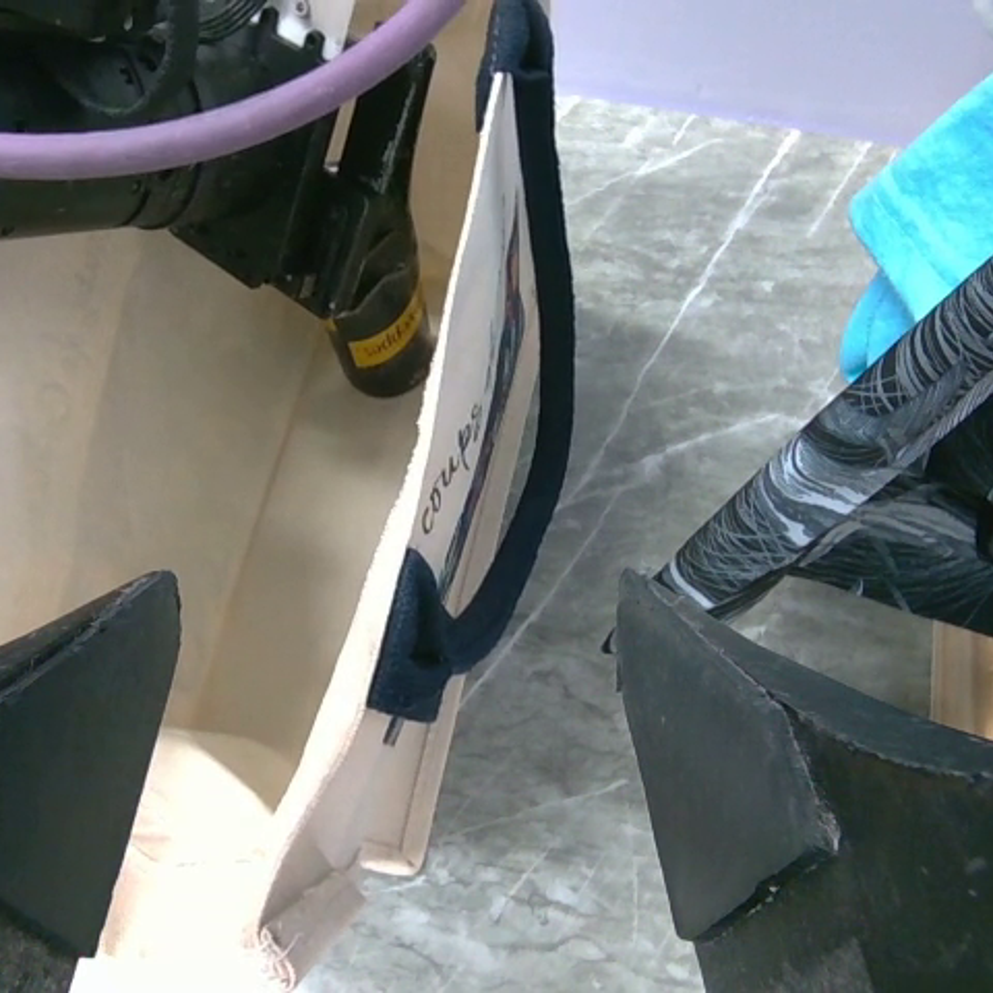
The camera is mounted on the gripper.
If you want to line up with the canvas bag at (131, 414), is it a left or a right move?
[A] right [B] left
Answer: B
How far forward, along the gripper's axis, is the yellow label from the tips of the jaws?
[A] 9 inches [B] 18 inches
Answer: A
What is the depth gap between the gripper fingertips and the canvas bag, along the approach direction only?
[A] 43 inches [B] 6 inches [C] 12 inches [D] 23 inches
Answer: B
Is the yellow label leftward or rightward of the gripper?
[A] left [B] right
Answer: A
